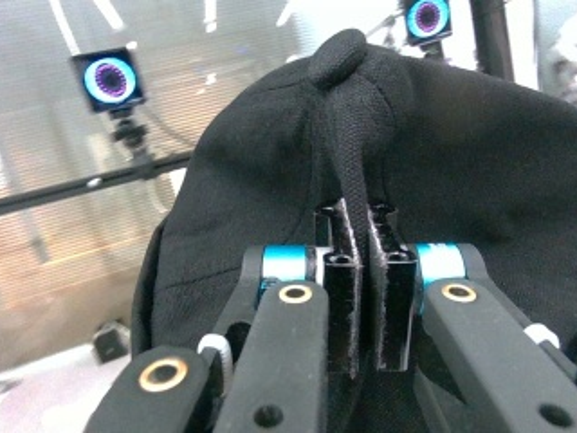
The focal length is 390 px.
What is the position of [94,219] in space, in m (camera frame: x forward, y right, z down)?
(2.198, -1.054, 0.015)

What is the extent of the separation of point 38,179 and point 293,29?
1.158 meters

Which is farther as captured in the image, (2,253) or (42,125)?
(2,253)

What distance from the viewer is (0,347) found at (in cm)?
226.2

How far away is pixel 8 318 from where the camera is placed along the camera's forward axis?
7.343ft

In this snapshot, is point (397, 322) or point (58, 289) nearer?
point (397, 322)

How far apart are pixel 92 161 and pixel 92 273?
957mm

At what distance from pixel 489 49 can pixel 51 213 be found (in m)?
2.223

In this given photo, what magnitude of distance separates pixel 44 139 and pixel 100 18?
49.9 centimetres

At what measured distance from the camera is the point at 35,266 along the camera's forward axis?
2203 millimetres

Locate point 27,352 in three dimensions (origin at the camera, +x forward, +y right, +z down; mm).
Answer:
(2293, -1469, 770)

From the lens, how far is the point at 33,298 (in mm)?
2237

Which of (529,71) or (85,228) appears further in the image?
(85,228)

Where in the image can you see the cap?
(435,152)

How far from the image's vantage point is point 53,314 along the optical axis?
2273mm

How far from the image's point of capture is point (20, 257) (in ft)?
7.167

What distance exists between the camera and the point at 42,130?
150.7cm

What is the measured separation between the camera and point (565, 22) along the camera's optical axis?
2215 mm
